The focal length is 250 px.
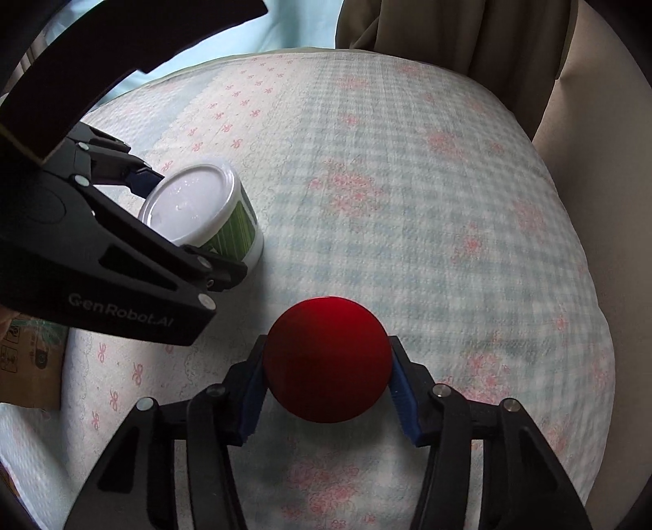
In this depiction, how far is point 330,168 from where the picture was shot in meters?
0.17

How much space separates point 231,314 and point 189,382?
0.05m

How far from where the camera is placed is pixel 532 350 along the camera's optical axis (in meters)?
0.11

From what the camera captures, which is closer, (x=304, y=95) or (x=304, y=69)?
(x=304, y=95)

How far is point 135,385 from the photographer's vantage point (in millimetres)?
115

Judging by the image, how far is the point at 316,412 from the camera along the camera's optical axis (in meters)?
0.09

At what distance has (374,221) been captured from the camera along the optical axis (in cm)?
14.9

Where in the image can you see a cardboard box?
(29, 367)

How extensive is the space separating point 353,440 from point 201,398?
0.07 metres

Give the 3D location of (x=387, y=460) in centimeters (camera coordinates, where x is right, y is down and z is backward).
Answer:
(3.0, 9.0, -9.8)

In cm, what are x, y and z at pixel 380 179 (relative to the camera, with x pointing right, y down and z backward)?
(3.7, -6.8, -16.3)

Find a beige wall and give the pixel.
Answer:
[602,122]

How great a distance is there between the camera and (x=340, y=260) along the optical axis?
140 mm

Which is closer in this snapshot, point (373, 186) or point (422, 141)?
point (373, 186)

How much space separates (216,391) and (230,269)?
0.06m

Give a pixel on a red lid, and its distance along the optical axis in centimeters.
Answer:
(326, 362), 9.1 centimeters

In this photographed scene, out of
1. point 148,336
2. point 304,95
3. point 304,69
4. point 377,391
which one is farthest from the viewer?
point 304,69

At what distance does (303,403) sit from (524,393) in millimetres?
129

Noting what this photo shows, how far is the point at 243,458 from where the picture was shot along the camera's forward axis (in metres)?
0.10

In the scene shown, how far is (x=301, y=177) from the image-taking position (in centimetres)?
16.5
